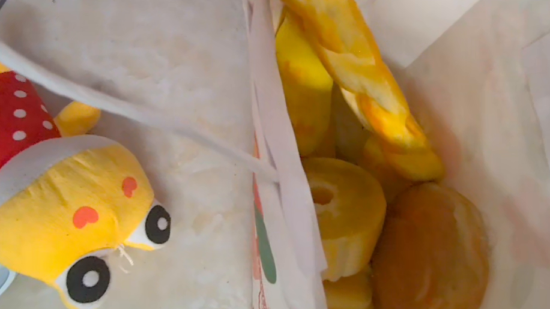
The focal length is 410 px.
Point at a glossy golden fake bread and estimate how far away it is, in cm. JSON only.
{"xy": [343, 207], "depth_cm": 26.9}
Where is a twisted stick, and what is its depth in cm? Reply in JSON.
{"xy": [337, 32], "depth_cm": 19.4}
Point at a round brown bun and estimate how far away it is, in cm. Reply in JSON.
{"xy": [432, 263], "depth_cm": 24.3}
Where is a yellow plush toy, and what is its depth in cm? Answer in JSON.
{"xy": [62, 207], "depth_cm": 27.2}
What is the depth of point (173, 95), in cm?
39.2
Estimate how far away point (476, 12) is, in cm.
24.4
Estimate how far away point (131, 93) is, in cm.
38.3
